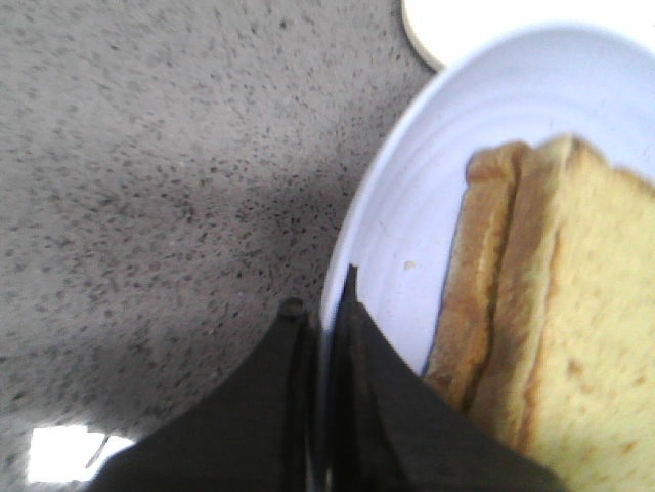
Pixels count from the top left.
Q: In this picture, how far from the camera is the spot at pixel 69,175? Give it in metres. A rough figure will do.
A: 0.19 metres
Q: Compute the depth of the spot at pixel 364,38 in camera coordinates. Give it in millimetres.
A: 222 millimetres
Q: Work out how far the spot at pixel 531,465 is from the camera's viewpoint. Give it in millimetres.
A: 63 millimetres
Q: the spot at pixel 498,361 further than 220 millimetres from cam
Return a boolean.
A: False
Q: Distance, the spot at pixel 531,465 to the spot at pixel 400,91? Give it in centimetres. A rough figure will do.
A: 18 centimetres
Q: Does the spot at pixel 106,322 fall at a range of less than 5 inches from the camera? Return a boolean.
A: False
